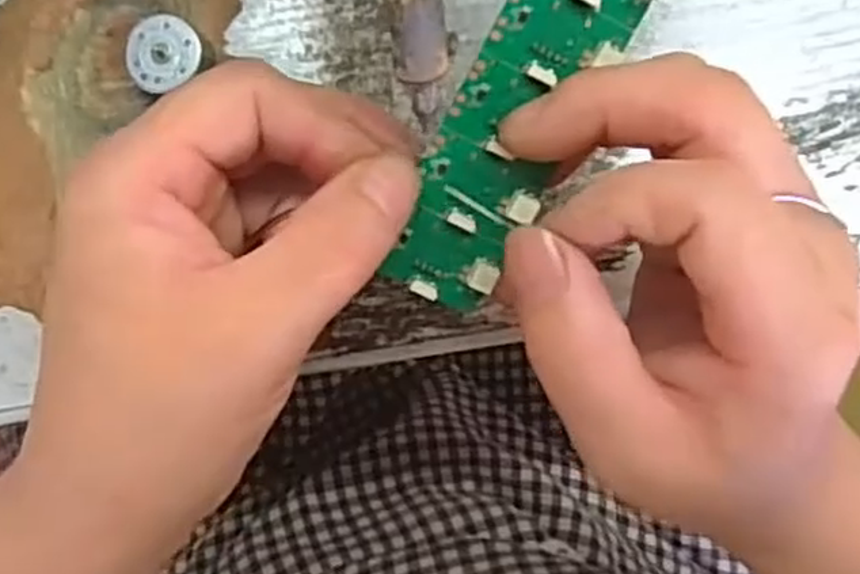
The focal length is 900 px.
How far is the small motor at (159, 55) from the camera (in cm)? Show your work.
Edges: (161, 13), (161, 96)
Actual size ≈ 2.5 cm
Size in pixels = 96 - 13 = 83 px
Depth = focal length × actual size / size in pixels = 900 × 2.5 / 83 = 27.1 cm
